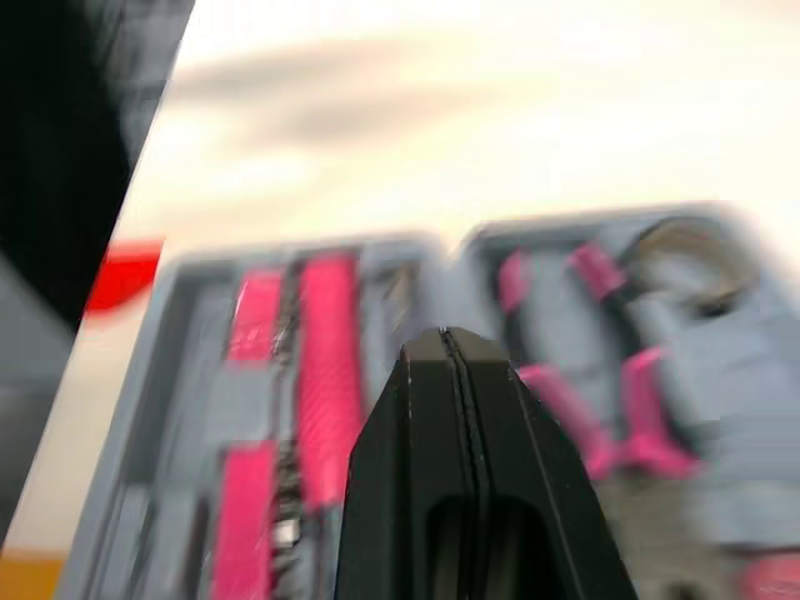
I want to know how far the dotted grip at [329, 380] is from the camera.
approx. 17.1 cm

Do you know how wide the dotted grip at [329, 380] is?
approx. 2.2 cm

